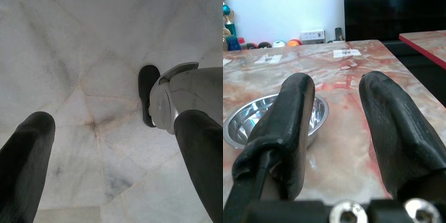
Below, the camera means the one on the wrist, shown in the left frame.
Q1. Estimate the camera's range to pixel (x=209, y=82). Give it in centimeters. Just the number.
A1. 17.1

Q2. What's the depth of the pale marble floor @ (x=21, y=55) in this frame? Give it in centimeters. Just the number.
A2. 55.7

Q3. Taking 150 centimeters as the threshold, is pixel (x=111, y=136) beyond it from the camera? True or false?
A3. False.

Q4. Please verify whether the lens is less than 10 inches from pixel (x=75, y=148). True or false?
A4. False.

